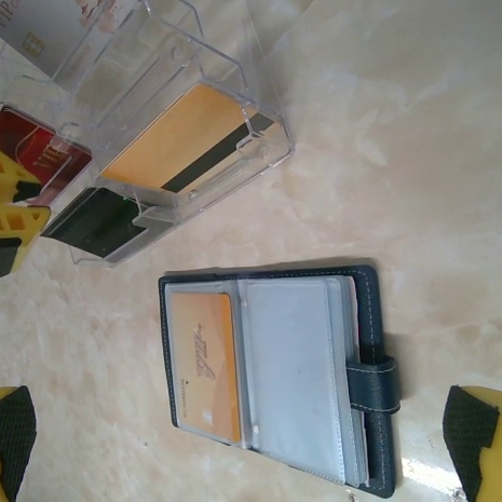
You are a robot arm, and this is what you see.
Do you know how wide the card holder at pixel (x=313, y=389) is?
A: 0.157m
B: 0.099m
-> B
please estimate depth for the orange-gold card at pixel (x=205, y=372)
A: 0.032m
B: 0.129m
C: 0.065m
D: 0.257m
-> D
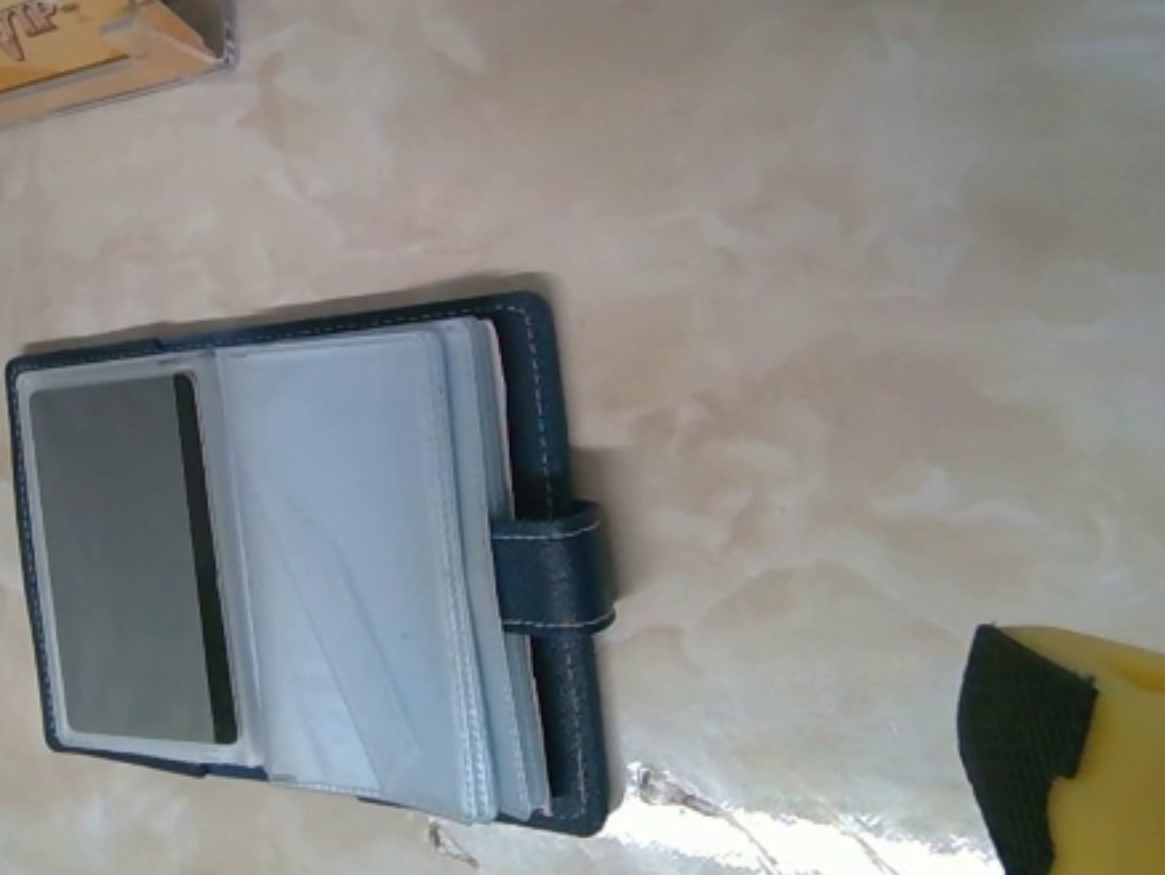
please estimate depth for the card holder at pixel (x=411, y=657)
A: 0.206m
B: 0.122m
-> A
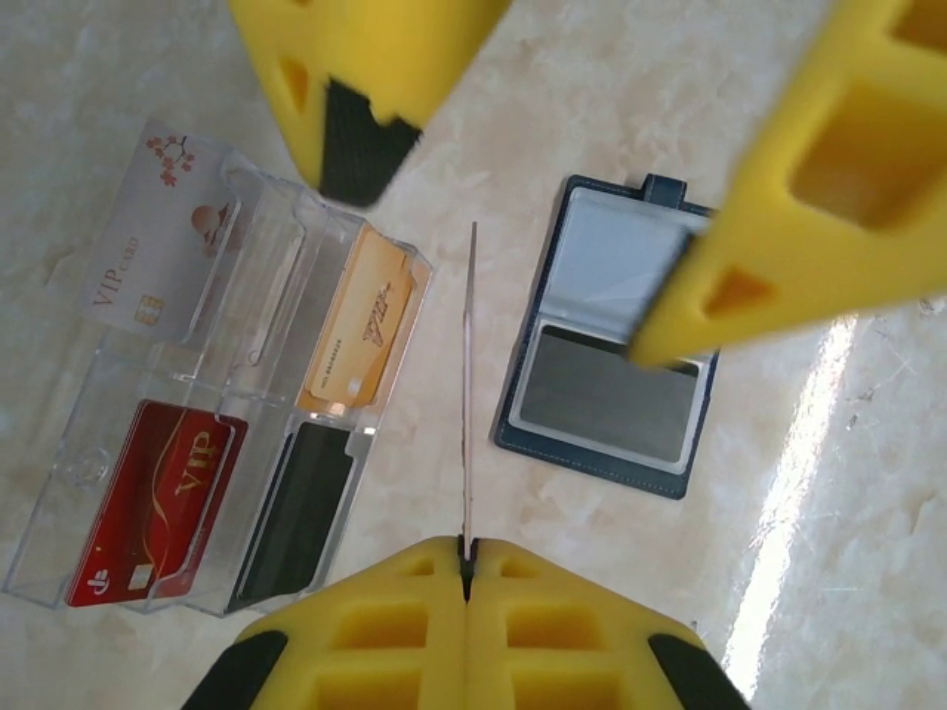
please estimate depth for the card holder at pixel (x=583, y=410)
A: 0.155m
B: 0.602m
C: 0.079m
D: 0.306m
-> D
